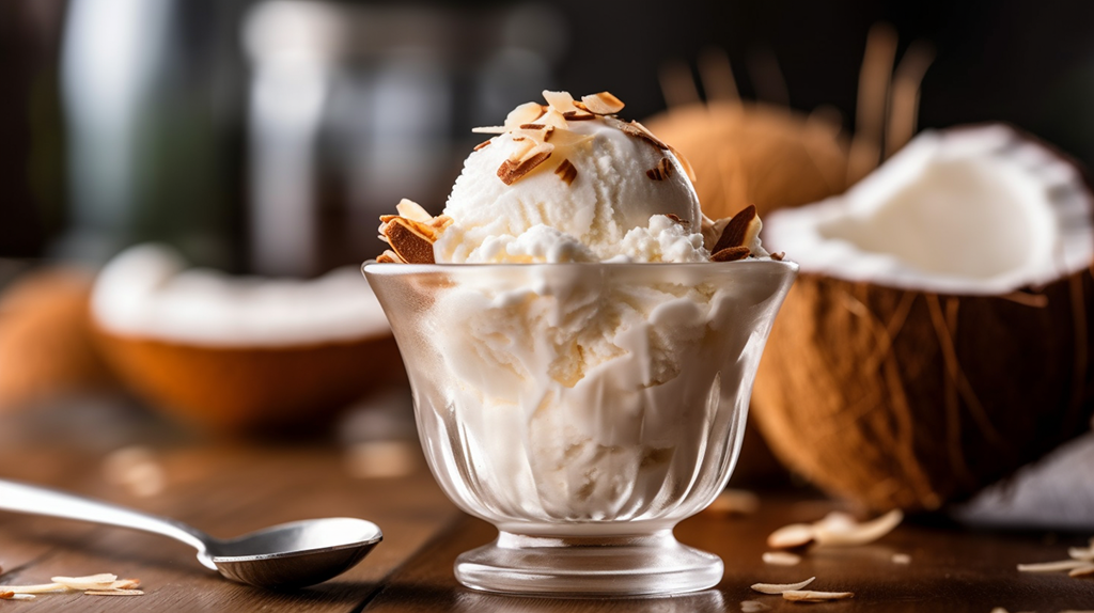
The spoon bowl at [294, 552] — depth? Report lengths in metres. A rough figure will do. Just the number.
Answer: 0.37
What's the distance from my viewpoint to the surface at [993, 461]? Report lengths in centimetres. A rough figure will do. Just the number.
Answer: 46
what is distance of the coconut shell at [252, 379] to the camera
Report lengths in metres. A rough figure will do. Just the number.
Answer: 0.64
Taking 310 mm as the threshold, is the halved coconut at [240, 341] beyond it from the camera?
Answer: yes
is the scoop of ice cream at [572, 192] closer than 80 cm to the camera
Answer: yes
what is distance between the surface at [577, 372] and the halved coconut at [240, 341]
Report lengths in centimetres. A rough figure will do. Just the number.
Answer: 30
